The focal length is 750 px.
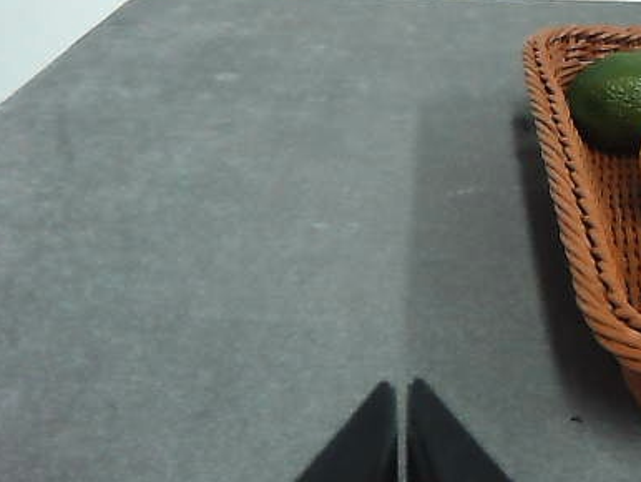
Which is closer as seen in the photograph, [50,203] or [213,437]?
[213,437]

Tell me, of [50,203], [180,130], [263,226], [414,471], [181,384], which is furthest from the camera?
[180,130]

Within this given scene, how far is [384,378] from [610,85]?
0.214 meters

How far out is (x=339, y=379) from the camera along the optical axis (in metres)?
0.291

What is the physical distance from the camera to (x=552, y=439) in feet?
0.853

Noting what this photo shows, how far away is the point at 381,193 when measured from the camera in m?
0.402

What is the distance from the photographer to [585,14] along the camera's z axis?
2.116ft

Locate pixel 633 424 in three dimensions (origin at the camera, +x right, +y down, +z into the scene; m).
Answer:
(0.112, 0.066, 0.263)

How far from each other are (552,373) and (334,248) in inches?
4.83

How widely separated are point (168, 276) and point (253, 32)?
336mm

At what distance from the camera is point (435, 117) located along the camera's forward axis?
0.478 metres

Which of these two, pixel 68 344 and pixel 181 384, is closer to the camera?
pixel 181 384

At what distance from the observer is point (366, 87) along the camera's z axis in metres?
0.520

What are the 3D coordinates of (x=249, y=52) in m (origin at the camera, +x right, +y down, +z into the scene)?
(-0.054, -0.145, 0.585)

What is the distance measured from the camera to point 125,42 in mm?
615

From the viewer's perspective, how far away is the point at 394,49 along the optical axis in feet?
1.916

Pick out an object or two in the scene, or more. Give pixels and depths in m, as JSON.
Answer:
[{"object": "green avocado", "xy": [626, 95], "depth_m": 0.385}, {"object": "wicker basket", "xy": [606, 304], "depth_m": 0.226}]

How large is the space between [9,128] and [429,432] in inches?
17.38
